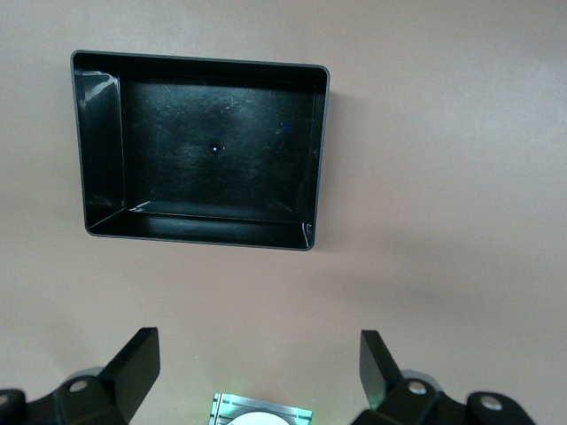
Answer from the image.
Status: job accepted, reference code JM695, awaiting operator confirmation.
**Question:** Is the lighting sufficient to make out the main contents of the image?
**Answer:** Yes, the lighting is sufficient, and soft shadows are visible on the surface.

**Question:** What's the depth to the point at column 357, row 232 (m)? Round it.
**Answer:** Somewhere near 0.57 m.

**Question:** How far is the point at column 446, row 51 away from the point @ column 213, row 150 (m)? Round it.
**Answer:** About 0.38 m, straight-line.

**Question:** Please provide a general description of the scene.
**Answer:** An empty black rectangular tray with raised sides rests on a plain beige surface. Two black gripper fingers extend into view from the lower corners. Between them, at the bottom edge, is a partly visible object with a shiny, pale green, transparent-looking edge and a rounded white area.

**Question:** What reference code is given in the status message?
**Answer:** The reference code is JM695.

**Question:** How far from the camera would you say the point at column 446, row 51 is (m)? Round it.
**Answer:** About 0.50 m from the camera.

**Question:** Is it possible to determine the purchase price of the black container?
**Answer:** No, the price of the black container cannot be determined from the photo.

**Question:** Using depth, how far is the point at column 381, row 181 from the point at column 433, row 49 (m)? Round it.
**Answer:** ~0.20 m

